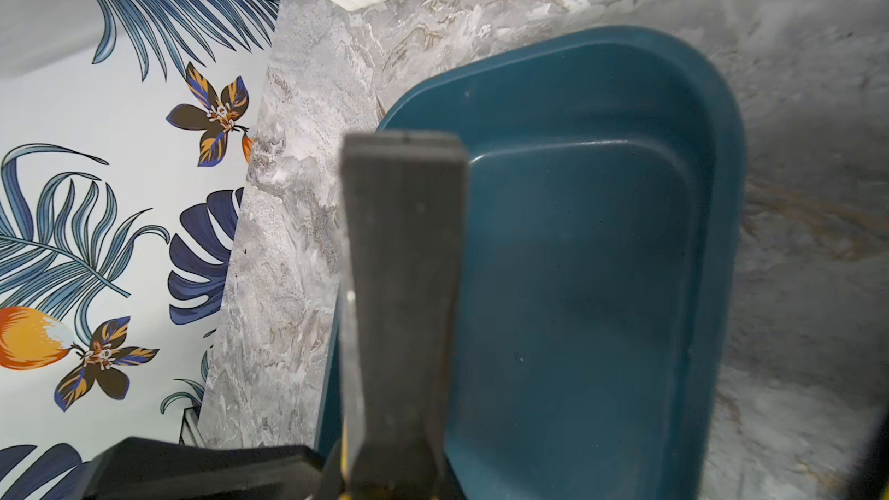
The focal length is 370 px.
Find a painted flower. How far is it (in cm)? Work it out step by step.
Location: (223, 110)
Edge pixels: (200, 165), (222, 89)
Size in pixels = √((222 − 200)² + (165 − 89)²) = 79 px
Physical size ≈ 11.0 cm
Distance = focal length × physical size ÷ size in pixels = 370 × 11.0 ÷ 79 = 51.5 cm
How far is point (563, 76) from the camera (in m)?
0.15
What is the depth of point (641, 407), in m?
0.15
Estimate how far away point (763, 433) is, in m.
0.13
